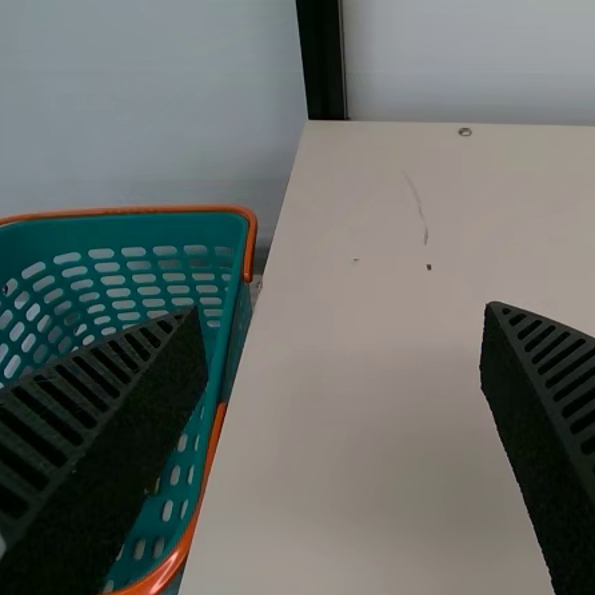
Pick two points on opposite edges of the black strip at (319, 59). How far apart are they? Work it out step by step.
True size ≈ 4.0 cm
Endpoints: (303, 61), (343, 58)
Size in the image = √((343 − 303)² + (61 − 58)²) = 40 px
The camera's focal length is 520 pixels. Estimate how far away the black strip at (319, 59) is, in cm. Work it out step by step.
Depth = focal length × true size ÷ size in the image = 520 × 4.0 ÷ 40 = 52.0 cm
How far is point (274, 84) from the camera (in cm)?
58.0
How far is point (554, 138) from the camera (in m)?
0.535
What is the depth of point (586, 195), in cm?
47.0
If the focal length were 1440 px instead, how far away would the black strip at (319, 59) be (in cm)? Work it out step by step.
Depth = focal length × true size ÷ size in the image = 1440 × 4.0 ÷ 40 = 144.0 cm
